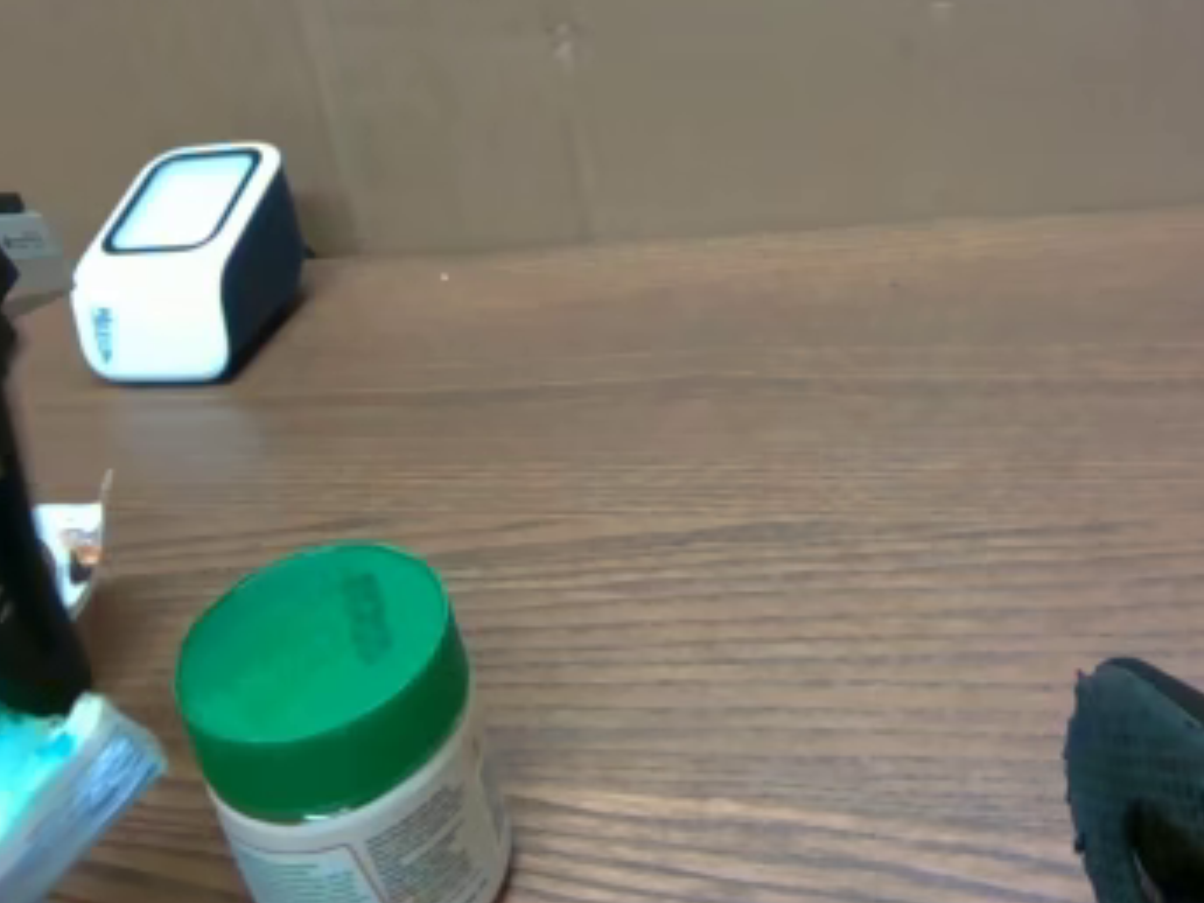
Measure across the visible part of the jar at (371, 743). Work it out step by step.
Physical size ≈ 6.1 cm
Edge pixels: (210, 784), (479, 717)
Size in the image = sqrt((479 - 210)^2 + (784 - 717)^2) = 277 px
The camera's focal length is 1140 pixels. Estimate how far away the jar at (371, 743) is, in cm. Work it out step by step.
Distance = focal length * physical size / size in the image = 1140 * 6.1 / 277 = 25.1 cm
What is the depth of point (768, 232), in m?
0.630
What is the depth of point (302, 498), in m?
0.472
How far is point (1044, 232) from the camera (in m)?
0.570
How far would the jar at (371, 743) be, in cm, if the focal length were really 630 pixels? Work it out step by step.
Distance = focal length * physical size / size in the image = 630 * 6.1 / 277 = 13.9 cm
